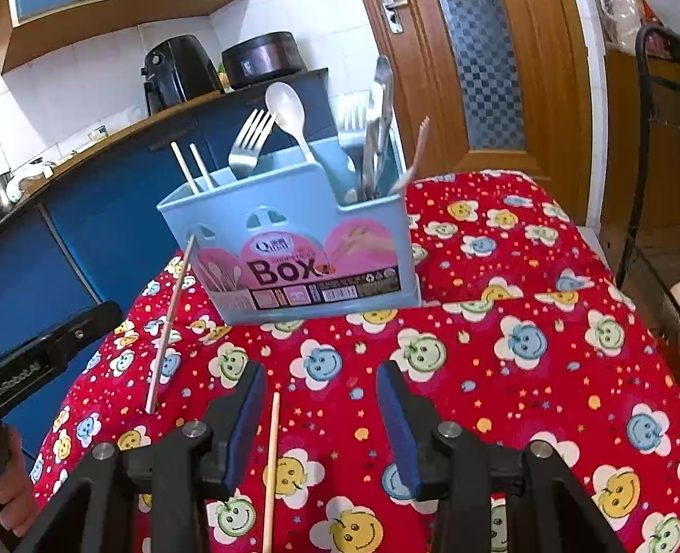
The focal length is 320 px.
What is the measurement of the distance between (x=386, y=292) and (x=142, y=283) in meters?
0.62

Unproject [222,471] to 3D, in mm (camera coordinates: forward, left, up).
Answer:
(62, 27, -47)

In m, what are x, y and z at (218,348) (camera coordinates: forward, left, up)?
(0.256, 0.104, -0.061)

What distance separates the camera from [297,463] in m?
0.17

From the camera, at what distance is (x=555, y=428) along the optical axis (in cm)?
13.8

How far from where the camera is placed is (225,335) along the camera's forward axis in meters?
0.27

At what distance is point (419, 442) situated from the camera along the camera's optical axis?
0.07 meters

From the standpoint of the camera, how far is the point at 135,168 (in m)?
0.58

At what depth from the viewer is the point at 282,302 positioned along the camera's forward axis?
0.26 m

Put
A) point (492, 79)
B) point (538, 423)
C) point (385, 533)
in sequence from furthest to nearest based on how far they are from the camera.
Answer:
point (492, 79)
point (538, 423)
point (385, 533)

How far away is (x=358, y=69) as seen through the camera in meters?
1.19

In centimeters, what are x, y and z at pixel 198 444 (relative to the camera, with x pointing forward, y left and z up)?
(6.6, 3.5, -4.2)

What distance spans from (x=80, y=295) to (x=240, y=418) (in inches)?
25.67

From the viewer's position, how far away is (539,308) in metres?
0.20

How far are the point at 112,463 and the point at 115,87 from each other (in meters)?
1.38

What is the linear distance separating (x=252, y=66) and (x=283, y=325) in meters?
1.18

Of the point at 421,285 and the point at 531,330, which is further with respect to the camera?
the point at 421,285

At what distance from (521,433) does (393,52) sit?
1358 mm

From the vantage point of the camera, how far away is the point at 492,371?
0.610 feet

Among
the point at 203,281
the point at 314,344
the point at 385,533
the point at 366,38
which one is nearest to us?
the point at 385,533

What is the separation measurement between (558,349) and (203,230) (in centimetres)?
27.3

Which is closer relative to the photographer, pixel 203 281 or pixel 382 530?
pixel 382 530

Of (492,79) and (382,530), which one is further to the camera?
(492,79)
